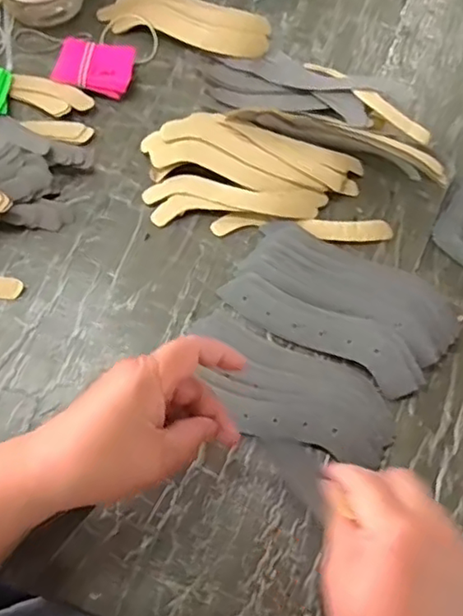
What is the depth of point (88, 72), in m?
0.558
